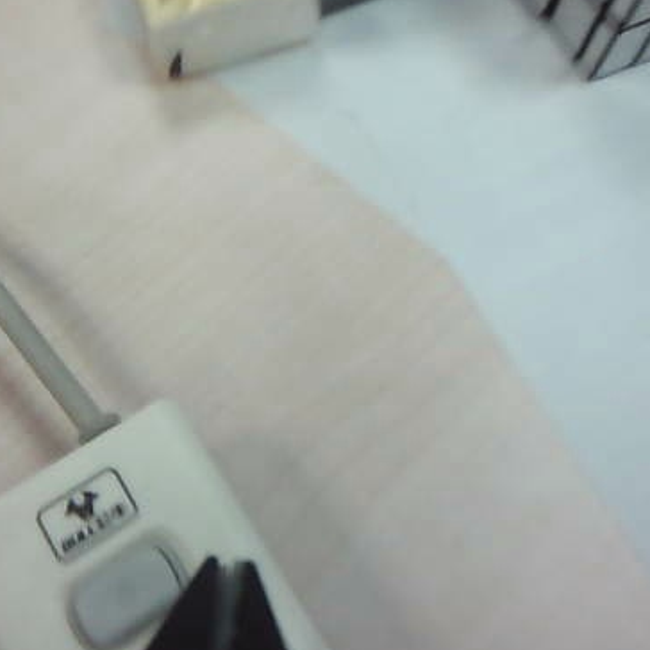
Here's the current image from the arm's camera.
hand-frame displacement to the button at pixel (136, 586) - Left: 24 mm / down: 55 mm / forward: 42 mm
